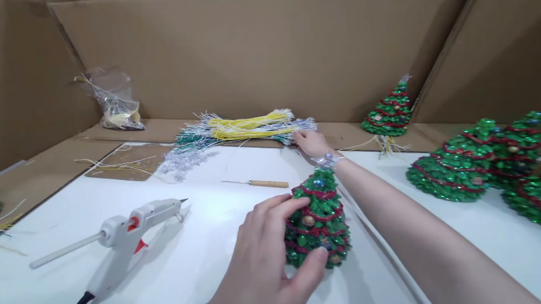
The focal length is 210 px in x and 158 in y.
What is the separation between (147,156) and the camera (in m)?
0.47

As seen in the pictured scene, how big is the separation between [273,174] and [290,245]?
7.37 inches

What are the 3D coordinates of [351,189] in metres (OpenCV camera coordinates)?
(0.107, 0.064, 0.334)

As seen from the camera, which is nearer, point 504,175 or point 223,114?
point 504,175

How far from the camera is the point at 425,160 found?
1.432 feet

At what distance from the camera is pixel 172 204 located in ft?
1.00

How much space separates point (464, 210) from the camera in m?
0.41

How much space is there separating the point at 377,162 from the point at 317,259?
13.54 inches

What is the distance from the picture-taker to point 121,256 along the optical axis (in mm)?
247

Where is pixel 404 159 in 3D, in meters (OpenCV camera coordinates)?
(0.277, 0.014, 0.518)

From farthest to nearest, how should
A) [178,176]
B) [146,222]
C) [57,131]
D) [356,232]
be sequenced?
[57,131] → [178,176] → [356,232] → [146,222]

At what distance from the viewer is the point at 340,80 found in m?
0.57

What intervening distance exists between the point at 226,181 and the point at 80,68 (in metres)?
0.62

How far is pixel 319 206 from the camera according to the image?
0.25 m

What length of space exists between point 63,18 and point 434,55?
3.096 feet

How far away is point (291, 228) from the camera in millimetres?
278

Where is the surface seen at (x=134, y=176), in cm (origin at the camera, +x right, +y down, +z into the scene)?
(-27.6, 6.7, 41.6)

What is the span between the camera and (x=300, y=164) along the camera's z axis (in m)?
0.49

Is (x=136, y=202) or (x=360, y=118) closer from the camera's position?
(x=136, y=202)

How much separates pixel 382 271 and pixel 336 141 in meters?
0.35

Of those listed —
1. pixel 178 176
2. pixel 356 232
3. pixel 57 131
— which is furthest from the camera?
pixel 57 131

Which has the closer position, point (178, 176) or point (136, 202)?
point (136, 202)

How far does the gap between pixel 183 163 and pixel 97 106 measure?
441 mm
